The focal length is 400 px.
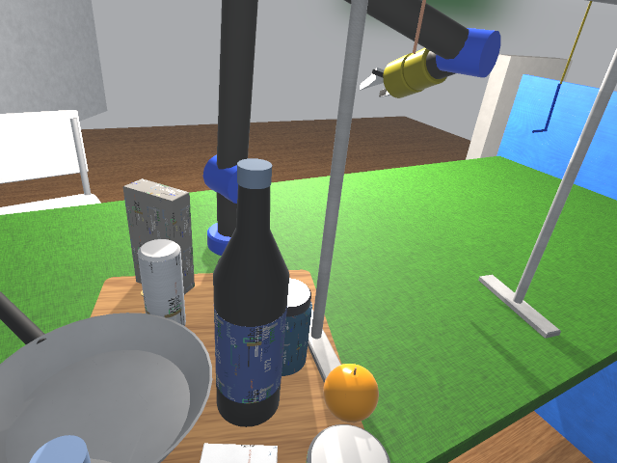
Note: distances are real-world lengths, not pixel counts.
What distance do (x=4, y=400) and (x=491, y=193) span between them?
3.903 ft

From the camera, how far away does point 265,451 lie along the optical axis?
408 mm

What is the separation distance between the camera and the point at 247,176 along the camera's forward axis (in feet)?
1.117

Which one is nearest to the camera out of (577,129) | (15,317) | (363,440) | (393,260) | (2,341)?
(363,440)

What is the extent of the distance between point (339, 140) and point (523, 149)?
4.239ft

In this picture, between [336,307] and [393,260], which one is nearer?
[336,307]

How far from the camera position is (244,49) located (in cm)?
62.1

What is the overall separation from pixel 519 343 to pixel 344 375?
329 mm

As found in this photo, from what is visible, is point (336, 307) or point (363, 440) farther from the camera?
point (336, 307)

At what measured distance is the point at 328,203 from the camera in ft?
1.575

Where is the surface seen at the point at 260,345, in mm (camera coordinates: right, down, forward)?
(-48, 115, 405)

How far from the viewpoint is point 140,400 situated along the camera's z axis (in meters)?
0.474

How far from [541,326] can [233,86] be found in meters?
0.624

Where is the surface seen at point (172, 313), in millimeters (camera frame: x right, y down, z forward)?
(-187, 113, 553)

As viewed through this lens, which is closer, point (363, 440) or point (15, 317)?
point (363, 440)

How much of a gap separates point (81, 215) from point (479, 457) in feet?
4.829

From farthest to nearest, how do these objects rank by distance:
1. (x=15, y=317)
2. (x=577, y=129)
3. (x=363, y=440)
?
(x=577, y=129) > (x=15, y=317) > (x=363, y=440)

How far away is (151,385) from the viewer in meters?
0.494

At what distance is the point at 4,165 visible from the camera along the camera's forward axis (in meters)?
1.666

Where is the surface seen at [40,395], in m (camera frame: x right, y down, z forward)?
(-0.310, 0.190, 0.468)

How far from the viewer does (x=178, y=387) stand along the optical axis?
49.5cm

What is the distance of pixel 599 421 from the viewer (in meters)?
1.396

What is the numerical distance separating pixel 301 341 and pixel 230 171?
1.083 feet
